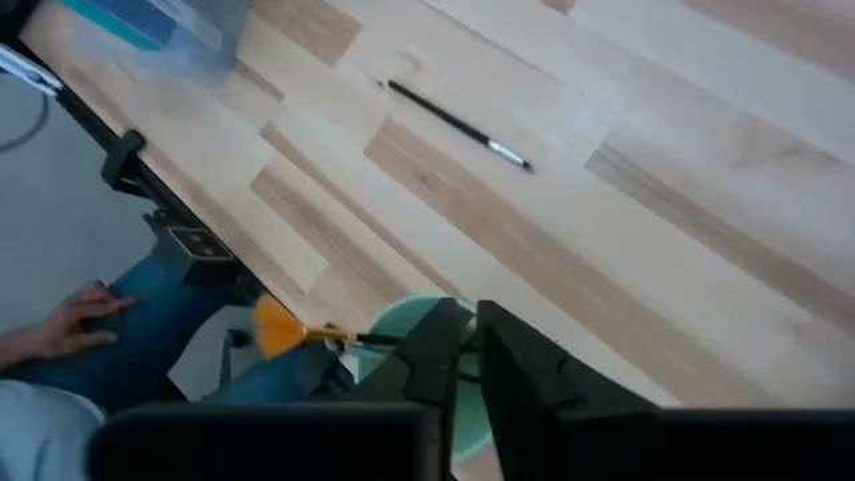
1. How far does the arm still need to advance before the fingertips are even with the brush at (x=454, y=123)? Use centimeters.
25.6
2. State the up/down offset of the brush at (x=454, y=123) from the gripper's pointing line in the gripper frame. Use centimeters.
up 2.3
